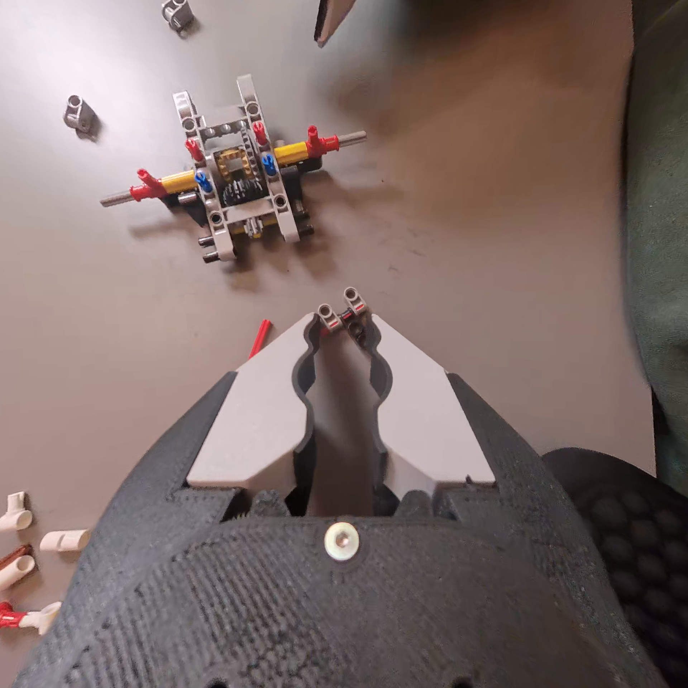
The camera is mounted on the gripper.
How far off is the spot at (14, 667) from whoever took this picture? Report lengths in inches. ~5.1 in
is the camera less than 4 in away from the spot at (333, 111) no
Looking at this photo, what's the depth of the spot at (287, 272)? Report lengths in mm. ~157 mm
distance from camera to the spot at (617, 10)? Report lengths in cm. ~18.8 cm
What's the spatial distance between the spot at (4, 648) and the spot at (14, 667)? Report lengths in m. ~0.009 m
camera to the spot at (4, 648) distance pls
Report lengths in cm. ~13.1 cm
